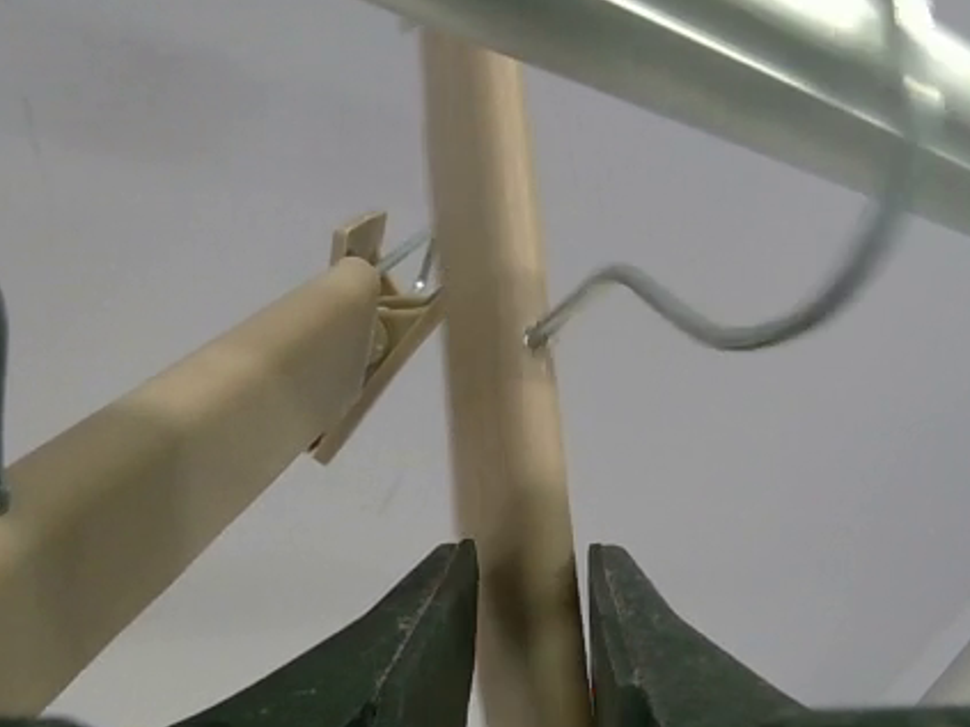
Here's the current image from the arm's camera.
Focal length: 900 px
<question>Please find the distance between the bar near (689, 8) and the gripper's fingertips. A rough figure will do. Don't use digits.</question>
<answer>nine centimetres</answer>
